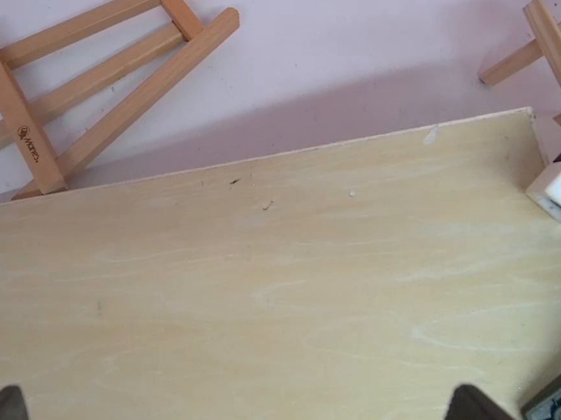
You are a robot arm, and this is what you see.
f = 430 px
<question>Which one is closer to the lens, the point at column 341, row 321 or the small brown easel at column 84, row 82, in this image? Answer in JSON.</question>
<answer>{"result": "point at column 341, row 321"}</answer>
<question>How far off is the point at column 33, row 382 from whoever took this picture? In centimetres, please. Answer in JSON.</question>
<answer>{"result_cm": 31}</answer>
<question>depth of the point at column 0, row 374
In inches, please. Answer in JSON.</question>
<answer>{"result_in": 12}</answer>
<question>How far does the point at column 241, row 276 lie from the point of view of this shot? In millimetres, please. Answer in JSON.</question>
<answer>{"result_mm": 321}</answer>
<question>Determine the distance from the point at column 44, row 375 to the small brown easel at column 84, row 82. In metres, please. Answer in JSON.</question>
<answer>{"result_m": 0.26}</answer>
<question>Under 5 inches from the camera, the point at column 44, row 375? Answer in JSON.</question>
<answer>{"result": false}</answer>
